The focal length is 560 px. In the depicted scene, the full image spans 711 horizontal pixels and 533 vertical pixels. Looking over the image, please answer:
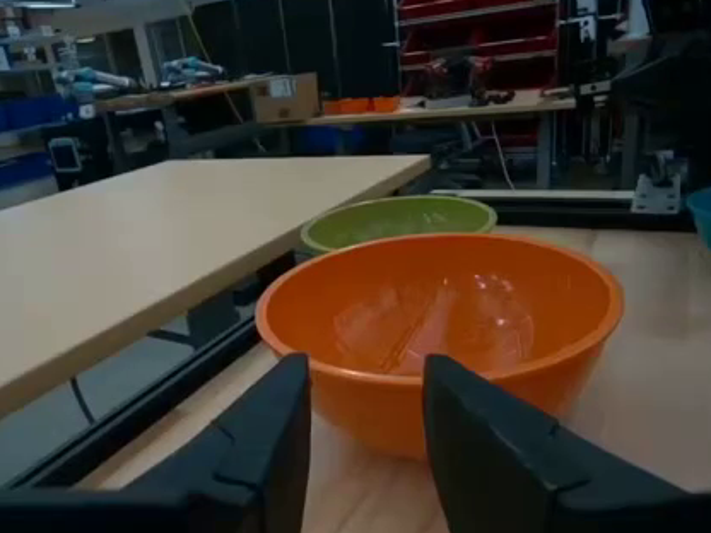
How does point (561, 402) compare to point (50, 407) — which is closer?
point (561, 402)

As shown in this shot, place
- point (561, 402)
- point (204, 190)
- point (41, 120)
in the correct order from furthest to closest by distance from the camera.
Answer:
point (41, 120) > point (204, 190) > point (561, 402)

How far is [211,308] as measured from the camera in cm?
62.1

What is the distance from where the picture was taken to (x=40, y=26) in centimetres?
469.7

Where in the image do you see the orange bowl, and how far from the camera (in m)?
(441,323), 0.427 m

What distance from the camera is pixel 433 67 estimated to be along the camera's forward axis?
3383mm

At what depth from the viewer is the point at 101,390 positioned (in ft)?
1.530

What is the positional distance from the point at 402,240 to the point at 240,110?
11.209ft

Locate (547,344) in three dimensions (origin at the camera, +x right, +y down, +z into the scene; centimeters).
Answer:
(12.5, 5.1, 36.7)

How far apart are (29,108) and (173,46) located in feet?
4.875

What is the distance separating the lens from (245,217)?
80.6 centimetres

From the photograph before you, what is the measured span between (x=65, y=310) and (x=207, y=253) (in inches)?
7.05

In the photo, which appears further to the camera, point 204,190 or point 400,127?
point 400,127

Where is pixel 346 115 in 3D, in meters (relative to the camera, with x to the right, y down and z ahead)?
(-0.059, -0.867, 3.222)

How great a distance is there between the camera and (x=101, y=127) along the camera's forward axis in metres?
3.585

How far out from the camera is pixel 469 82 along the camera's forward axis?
3256 millimetres

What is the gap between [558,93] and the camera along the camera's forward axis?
3.231 metres

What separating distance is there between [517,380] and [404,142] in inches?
139.91
